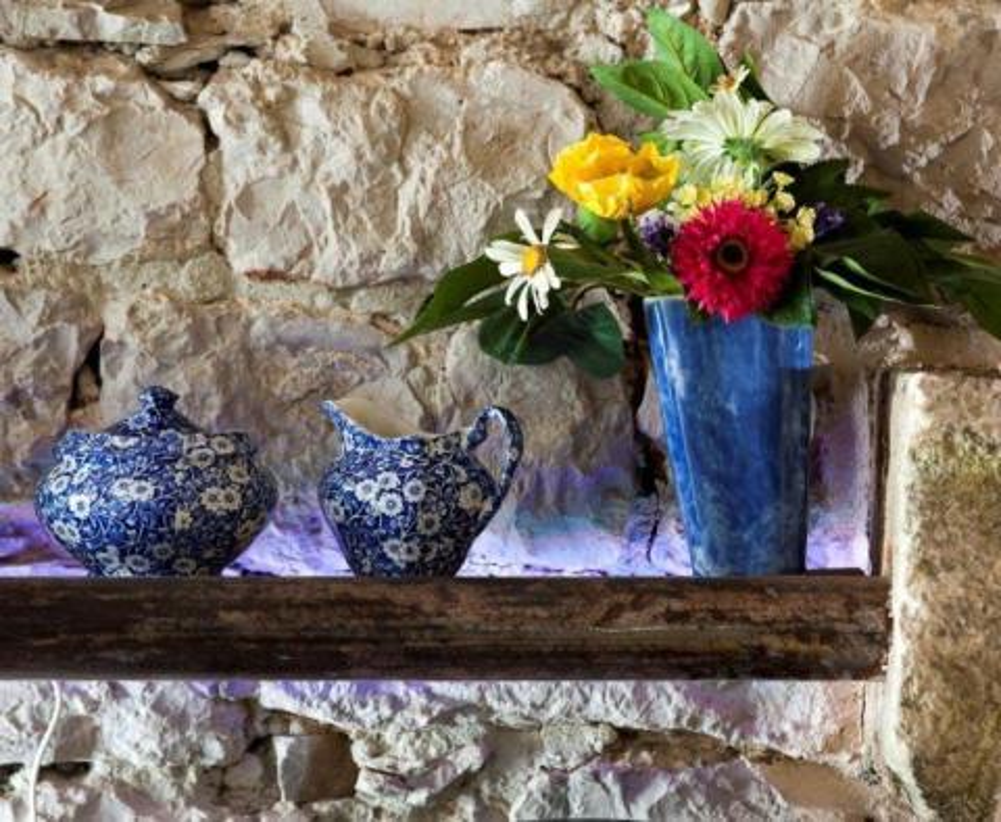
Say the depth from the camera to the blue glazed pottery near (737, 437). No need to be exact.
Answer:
132 centimeters
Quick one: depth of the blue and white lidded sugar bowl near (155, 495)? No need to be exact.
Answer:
128 centimeters
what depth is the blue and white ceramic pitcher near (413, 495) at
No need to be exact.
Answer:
130 centimeters
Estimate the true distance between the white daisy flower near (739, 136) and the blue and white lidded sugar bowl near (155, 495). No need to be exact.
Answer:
36 centimeters
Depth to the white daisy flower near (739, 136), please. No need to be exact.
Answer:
133 centimeters
